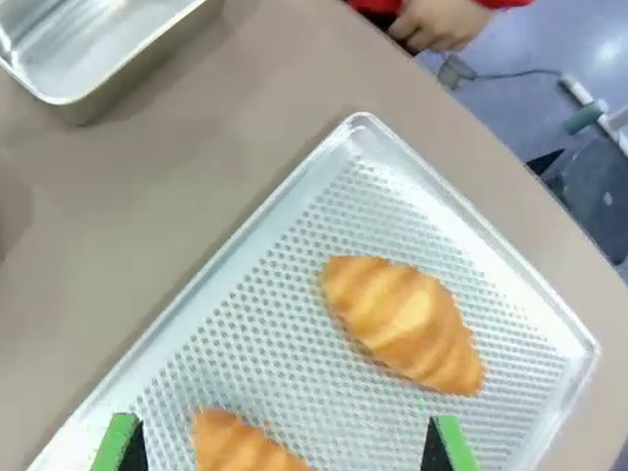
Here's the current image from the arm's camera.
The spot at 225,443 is 3.1 centimeters above the work surface.
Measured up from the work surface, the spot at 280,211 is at 0.0 centimeters.
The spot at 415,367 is 3.5 centimeters above the work surface.
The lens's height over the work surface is 35.1 centimeters.
